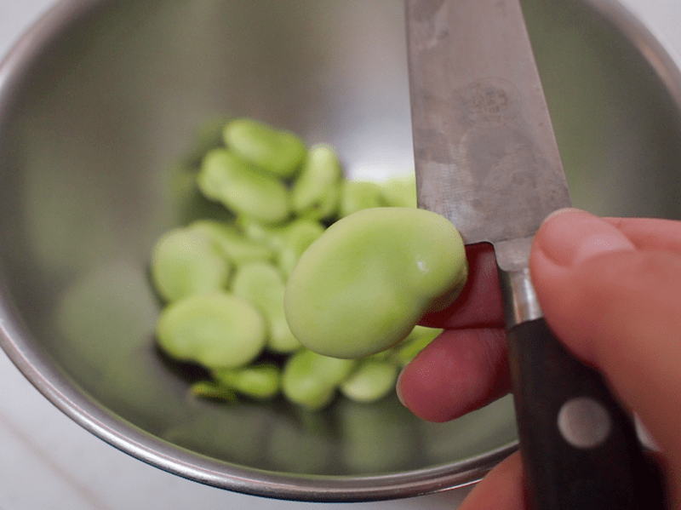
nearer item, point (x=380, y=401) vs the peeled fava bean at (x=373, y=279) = peeled fava bean at (x=373, y=279)
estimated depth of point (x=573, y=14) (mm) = 128
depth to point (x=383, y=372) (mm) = 125
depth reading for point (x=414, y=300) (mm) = 88
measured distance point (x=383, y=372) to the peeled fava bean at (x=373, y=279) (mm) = 43
